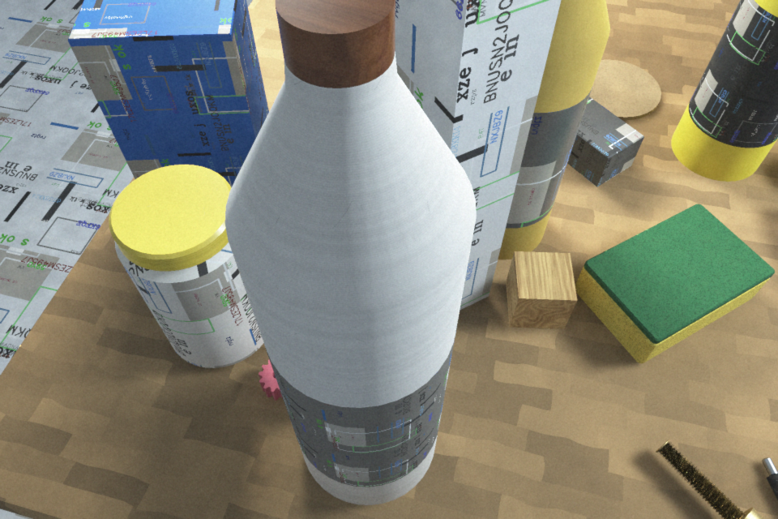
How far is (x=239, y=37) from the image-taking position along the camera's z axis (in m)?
0.417

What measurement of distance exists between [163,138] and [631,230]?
0.373 meters

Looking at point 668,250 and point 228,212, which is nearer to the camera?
point 228,212

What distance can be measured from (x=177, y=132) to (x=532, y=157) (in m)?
0.253

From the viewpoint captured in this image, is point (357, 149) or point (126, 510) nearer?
point (357, 149)

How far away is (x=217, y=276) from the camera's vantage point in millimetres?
354

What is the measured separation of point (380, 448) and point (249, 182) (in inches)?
6.35

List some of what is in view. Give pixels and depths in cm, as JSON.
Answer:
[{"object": "coaster", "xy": [626, 90], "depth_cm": 60.2}, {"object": "bolt", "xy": [705, 486], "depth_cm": 37.4}]

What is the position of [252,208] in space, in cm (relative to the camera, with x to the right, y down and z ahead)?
(-4.3, -1.6, 19.3)

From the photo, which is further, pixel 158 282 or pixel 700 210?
pixel 700 210

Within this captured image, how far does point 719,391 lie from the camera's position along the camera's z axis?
1.397ft

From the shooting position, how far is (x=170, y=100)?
429mm

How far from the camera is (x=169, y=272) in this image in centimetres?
34.2

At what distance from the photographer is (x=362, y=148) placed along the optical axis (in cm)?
17.1

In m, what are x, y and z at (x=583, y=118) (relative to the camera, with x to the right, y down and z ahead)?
(0.167, -0.120, 0.532)

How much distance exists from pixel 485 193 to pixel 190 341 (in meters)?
0.209

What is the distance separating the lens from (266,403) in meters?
0.421

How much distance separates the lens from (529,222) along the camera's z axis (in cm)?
45.6
